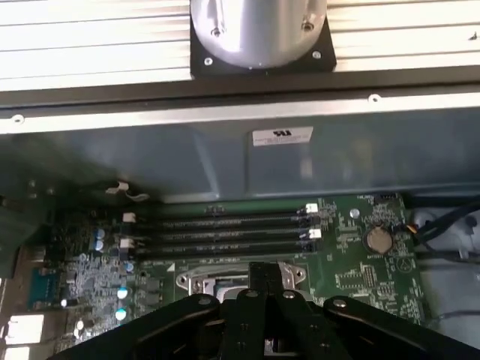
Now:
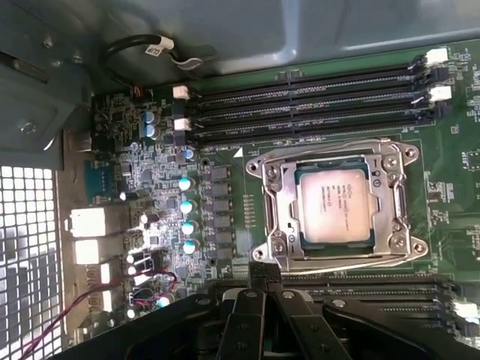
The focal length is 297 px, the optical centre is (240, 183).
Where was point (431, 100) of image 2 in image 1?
[310, 237]
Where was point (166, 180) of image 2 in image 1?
[106, 288]
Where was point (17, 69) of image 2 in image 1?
[4, 206]
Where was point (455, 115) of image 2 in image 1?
[329, 247]
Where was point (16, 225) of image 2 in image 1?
out of view
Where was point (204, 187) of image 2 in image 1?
[139, 296]
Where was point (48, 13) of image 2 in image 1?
[39, 169]
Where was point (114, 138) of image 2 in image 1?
[65, 248]
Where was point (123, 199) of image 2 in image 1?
[63, 305]
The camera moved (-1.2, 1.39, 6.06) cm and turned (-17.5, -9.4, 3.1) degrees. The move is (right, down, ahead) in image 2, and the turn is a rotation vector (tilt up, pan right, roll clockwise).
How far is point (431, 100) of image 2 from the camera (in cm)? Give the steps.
In image 1: (310, 237)
Lens distortion: small
Without the rotation = (310, 237) rotated by (17.5, 9.4, -3.1) degrees = (364, 140)
Shift in x = 364 − 431 = -67 px
Pixels from centre = 364 − 240 = 124 px
Depth = (focal length × move right − pixels from centre × move ahead) ÷ shift = (297 × (-1.2) − 124 × 6.06) ÷ (-67) = (-356.4 − 751.44) ÷ (-67) = -1107.84 ÷ (-67) = 16.5 cm
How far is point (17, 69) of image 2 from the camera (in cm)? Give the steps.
In image 1: (4, 206)
Lens distortion: small
Without the rotation = (4, 206) rotated by (17.5, 9.4, -3.1) degrees = (71, 127)
Shift in y = 127 − 69 = 58 px
Pixels from centre = 127 − 183 = -56 px
Depth = (focal length × move down − pixels from centre × move ahead) ÷ shift = (297 × 1.39 − (-56) × 6.06) ÷ 58 = (412.83 − (-339.36)) ÷ 58 = 752.19 ÷ 58 = 13.0 cm
